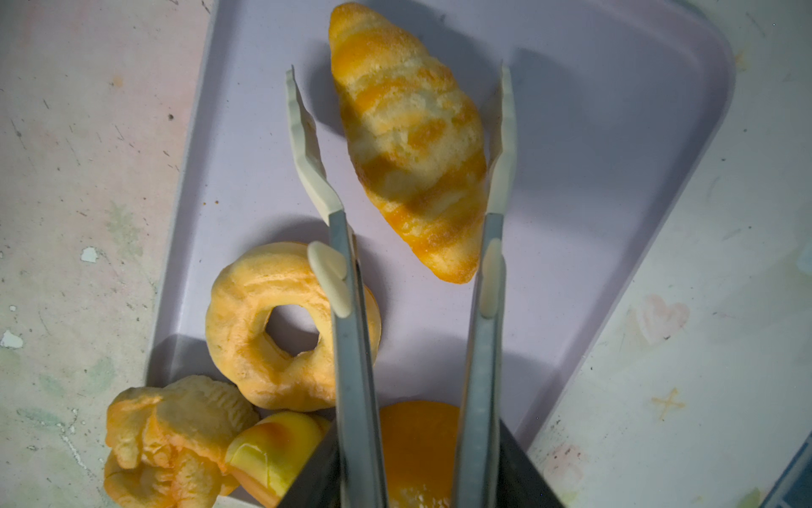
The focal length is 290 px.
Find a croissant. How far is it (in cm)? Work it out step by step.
Location: (410, 119)
Opposite edges: (349, 155), (481, 126)
Apparent size = √((481 - 349)² + (155 - 126)²) = 135 px
True size ≈ 6.2 cm
Distance from the camera = focal length × true size / apparent size = 290 × 6.2 / 135 = 13.3 cm
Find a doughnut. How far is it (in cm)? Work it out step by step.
Location: (269, 279)
Opposite edges: (265, 245), (272, 409)
Apparent size = √((272 - 265)² + (409 - 245)²) = 164 px
True size ≈ 9.8 cm
Distance from the camera = focal length × true size / apparent size = 290 × 9.8 / 164 = 17.3 cm
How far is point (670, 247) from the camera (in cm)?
18.8
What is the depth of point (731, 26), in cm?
15.8
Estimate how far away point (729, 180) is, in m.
0.178
